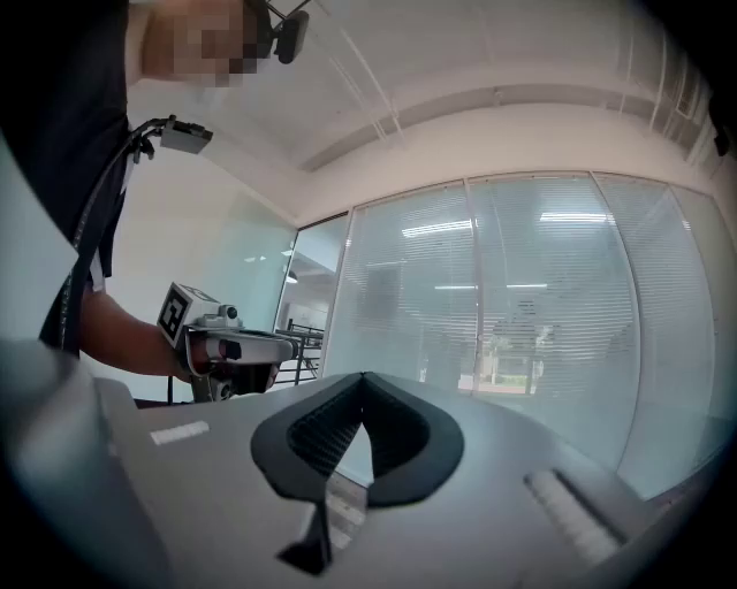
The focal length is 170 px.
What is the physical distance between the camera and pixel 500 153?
3.203ft

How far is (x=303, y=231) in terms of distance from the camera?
2093 mm

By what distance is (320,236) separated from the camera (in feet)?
6.29

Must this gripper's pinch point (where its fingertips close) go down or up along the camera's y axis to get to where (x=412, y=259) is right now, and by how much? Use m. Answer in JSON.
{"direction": "up", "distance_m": 0.272}

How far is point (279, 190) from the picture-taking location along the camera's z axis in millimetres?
2004

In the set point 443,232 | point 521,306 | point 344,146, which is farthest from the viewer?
point 344,146

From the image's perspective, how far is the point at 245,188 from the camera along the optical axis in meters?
1.52

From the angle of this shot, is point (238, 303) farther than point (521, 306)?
Yes

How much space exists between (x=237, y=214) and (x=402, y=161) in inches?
69.74

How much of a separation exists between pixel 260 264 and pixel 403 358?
1.70 metres

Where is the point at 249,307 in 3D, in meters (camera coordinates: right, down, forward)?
(-1.225, 0.170, 1.573)

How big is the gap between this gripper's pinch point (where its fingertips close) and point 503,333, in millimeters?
961

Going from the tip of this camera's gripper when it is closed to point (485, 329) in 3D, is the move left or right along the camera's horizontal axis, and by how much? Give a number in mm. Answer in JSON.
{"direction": "right", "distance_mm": 616}

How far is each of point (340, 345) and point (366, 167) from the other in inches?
75.13

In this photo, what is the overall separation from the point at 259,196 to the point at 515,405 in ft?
9.13

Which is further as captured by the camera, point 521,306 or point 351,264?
point 351,264

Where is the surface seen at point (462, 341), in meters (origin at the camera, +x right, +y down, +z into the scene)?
(0.507, 0.272, 0.857)

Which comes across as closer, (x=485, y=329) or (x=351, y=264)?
(x=485, y=329)

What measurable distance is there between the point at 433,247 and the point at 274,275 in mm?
1672

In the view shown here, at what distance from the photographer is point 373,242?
138.2 cm

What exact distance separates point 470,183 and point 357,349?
147.6 cm

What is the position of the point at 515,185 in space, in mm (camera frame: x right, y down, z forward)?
(1020, -736, 882)

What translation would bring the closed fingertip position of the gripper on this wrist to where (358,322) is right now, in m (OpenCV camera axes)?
(-0.066, 0.173, 1.120)

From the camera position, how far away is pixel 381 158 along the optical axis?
5.476ft

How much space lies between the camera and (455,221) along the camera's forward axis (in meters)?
1.07

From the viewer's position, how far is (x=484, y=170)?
101.7 cm

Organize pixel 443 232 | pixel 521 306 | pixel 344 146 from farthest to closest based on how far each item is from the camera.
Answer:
pixel 344 146
pixel 443 232
pixel 521 306
